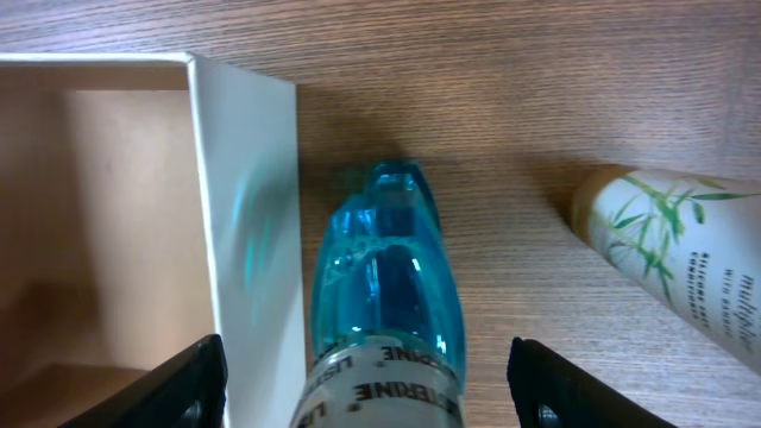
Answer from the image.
- Which direction and how far sideways to align the fingertips with the bottle near <387, 376>? Use a full sentence.
- With respect to the gripper tips, the lateral displacement of the bottle near <387, 376> is 0.2 cm to the right.
